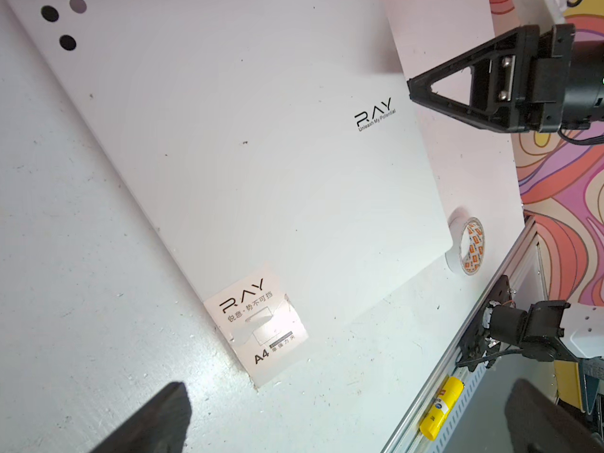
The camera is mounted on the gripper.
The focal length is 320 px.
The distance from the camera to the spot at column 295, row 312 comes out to 29.8 centimetres.
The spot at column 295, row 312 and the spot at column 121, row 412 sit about 14.2 centimetres from each other.
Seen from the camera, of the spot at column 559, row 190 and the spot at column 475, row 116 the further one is the spot at column 559, row 190.
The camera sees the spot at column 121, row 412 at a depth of 25.0 centimetres.
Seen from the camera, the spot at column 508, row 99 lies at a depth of 21.7 centimetres.
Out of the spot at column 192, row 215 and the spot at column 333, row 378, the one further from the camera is the spot at column 333, row 378.
